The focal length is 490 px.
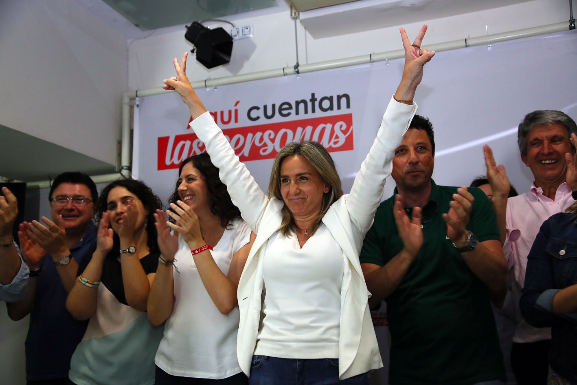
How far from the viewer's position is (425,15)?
10.6 feet

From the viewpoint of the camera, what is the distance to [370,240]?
2225mm

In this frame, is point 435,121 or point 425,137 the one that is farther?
point 435,121

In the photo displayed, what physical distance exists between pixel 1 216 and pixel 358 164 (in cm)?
198

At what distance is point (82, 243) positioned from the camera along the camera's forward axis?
2801 mm

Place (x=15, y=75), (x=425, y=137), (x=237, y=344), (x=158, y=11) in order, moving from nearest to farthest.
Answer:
(x=237, y=344)
(x=425, y=137)
(x=15, y=75)
(x=158, y=11)

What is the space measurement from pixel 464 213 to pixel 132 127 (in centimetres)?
272

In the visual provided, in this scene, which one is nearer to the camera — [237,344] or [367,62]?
[237,344]

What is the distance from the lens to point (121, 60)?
3.95m

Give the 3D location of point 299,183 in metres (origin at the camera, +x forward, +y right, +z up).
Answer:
(2.02, 0.04, 0.04)

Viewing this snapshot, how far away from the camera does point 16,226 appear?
3.61 meters

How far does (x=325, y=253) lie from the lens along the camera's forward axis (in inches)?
72.5

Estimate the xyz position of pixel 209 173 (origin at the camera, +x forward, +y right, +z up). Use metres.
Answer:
(2.57, -0.41, 0.10)

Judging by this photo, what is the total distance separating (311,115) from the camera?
324 centimetres

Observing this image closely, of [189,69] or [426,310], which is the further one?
[189,69]

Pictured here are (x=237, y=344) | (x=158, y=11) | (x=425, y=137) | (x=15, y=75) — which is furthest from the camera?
(x=158, y=11)

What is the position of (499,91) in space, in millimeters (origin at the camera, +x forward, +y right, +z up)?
(2930, 1249, 597)

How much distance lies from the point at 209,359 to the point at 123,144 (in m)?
2.11

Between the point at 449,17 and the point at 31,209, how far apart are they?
11.4 feet

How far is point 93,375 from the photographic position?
7.50 ft

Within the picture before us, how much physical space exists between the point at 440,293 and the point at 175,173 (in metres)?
2.10

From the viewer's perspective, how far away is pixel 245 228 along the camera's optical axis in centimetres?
243

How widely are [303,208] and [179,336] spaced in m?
0.81
